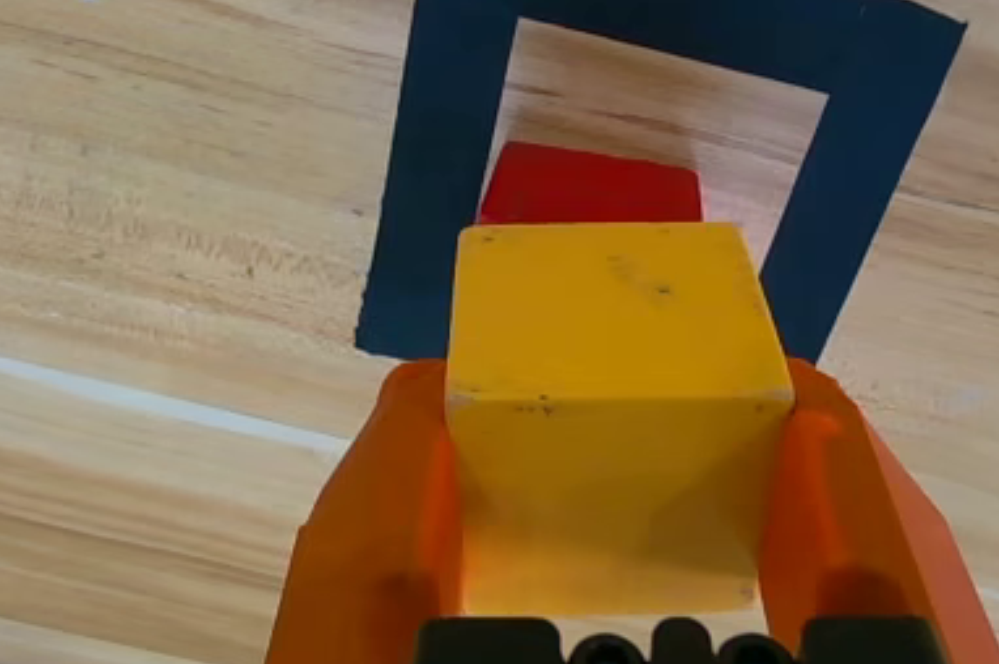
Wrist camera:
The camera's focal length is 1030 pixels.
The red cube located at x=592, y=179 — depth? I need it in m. Looks like 0.199 m.
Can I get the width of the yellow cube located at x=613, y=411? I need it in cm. Best guess: 3.9 cm.
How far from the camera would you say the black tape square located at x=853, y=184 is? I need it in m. Somewhere near 0.209 m.
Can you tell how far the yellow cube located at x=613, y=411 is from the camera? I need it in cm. Depth: 12.0 cm.
